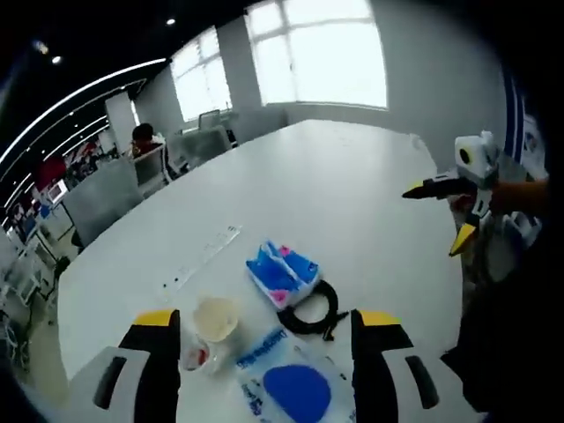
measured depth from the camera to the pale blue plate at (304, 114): Not in this picture
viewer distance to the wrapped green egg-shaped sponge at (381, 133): No wrapped green egg-shaped sponge in this image
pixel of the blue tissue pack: (282, 271)
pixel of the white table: (352, 185)
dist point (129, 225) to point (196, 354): 0.71 m
